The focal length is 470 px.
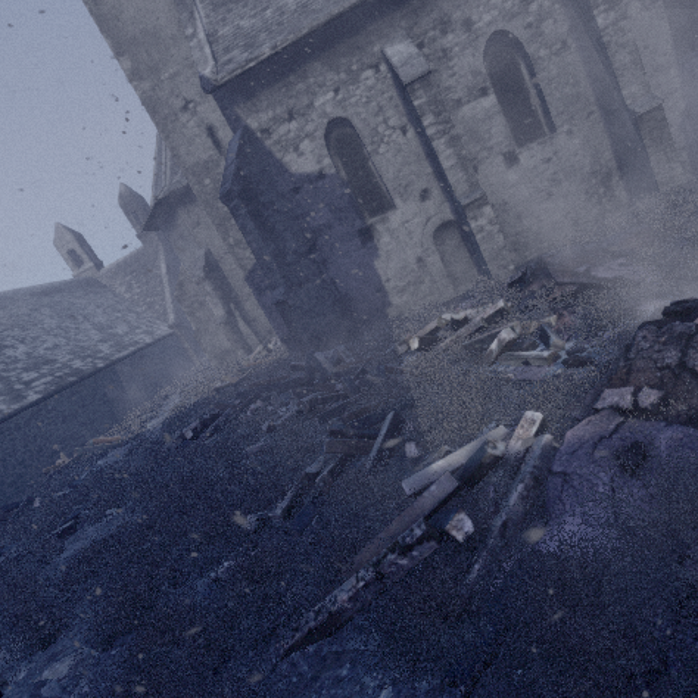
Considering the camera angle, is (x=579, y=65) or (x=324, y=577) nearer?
(x=324, y=577)

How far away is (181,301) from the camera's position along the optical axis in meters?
22.6

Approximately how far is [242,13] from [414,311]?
8.53m

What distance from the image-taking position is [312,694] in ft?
10.3

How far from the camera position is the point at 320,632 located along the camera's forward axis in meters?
3.55

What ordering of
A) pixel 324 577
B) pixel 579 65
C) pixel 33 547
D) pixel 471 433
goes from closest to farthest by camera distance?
1. pixel 324 577
2. pixel 471 433
3. pixel 33 547
4. pixel 579 65

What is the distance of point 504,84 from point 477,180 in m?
3.00

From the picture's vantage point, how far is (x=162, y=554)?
5502mm

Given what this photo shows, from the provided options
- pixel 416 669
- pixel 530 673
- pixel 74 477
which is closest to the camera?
pixel 530 673

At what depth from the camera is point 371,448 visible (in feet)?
19.1

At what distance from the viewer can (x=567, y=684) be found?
84.2 inches

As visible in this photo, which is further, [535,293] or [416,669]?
[535,293]

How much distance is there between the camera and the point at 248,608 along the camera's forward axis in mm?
4173

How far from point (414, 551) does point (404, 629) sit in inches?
21.5

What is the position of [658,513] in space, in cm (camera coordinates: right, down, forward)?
(180, 95, 250)

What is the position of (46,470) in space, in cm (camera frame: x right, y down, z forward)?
(-1067, 440, 1774)

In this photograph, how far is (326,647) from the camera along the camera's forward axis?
3521mm

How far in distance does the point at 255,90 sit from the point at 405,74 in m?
3.80

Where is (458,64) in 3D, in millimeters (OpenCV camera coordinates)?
(2725, -6880, 11681)

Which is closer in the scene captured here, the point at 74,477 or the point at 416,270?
the point at 416,270

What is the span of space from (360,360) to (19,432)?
575 inches

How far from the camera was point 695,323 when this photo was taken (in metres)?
3.60

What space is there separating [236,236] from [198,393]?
19.4ft
